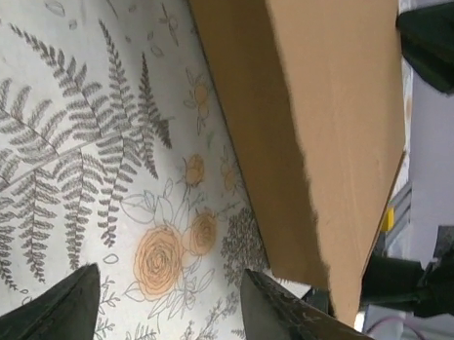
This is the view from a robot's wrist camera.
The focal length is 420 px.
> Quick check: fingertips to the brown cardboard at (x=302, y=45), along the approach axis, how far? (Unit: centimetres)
12.3 cm ahead.
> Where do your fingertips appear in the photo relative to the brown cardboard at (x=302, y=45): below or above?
The fingertips appear below the brown cardboard at (x=302, y=45) in the photo.
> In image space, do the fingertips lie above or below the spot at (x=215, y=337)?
In the camera image, the fingertips are above the spot at (x=215, y=337).
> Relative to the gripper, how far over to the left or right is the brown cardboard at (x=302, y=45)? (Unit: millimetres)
Maybe 64 mm to the right.
